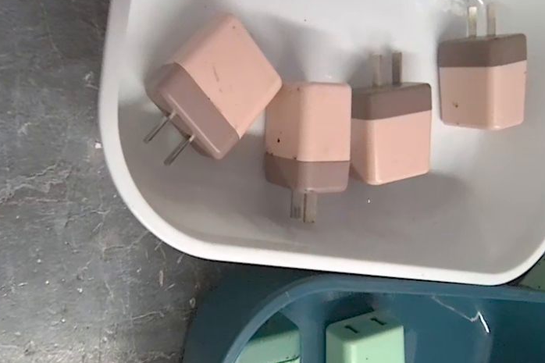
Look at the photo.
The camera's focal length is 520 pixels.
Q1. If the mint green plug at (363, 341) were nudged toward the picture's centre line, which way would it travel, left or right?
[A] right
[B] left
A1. B

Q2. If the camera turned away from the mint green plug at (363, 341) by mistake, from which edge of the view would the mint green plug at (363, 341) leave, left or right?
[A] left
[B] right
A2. B

